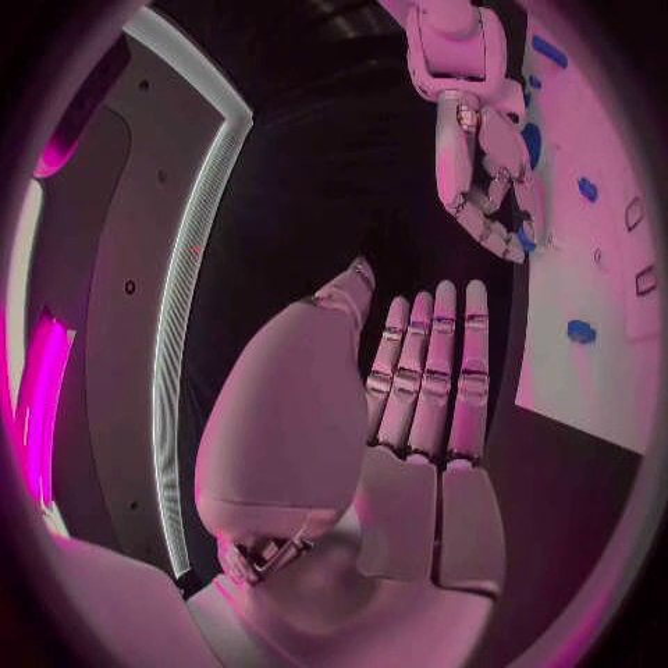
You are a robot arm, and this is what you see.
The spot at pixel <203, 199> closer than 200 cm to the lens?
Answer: Yes.
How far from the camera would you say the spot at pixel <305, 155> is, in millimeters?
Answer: The depth is 778 mm.
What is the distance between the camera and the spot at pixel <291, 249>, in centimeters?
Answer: The camera is 71.5 cm from the spot at pixel <291, 249>.
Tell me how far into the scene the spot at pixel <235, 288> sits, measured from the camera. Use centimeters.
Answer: I'd estimate 85.2 cm.
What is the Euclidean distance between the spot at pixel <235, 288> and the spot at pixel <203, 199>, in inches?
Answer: The distance is about 31.1 in.
